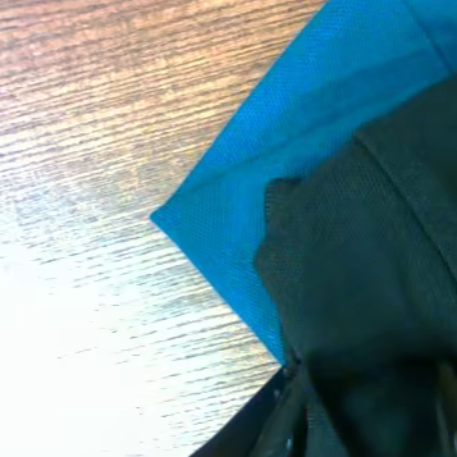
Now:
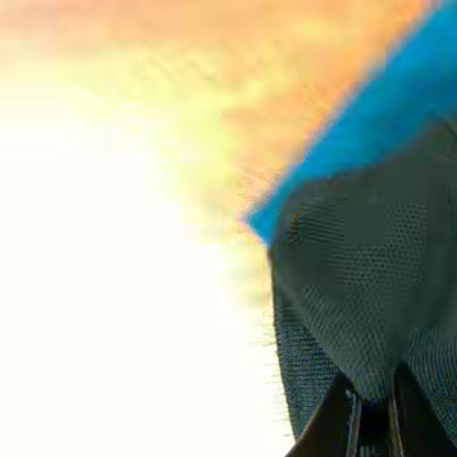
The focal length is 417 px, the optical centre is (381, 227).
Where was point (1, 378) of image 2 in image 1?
out of view
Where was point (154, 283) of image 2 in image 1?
[33, 295]
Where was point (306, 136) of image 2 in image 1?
[212, 114]
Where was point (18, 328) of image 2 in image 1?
out of view
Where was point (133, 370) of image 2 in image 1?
[11, 402]
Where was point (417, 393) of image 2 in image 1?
on the gripper
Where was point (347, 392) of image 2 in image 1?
on the gripper
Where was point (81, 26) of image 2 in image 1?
out of view
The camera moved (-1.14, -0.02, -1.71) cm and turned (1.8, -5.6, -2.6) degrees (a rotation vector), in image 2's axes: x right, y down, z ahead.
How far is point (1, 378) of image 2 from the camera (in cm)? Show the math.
Match in image 1: out of view, so can't triangulate
Depth ~ 15.6 cm
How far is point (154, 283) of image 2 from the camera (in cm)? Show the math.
Match in image 1: (33, 295)
Lens distortion: small
Corrected for the turn = (33, 295) rotated by (-1.8, 5.6, 2.6) degrees = (93, 289)
Disparity in x = 93 - 154 = -61 px
Pixels from centre = 93 - 381 = -288 px
Depth = (focal length * move right - pixels from centre * move ahead) / disparity = (417 * (-1.14) - (-288) * (-1.71)) / (-61) = (-475.38 - 492.48) / (-61) = -967.86 / (-61) = 15.9 cm
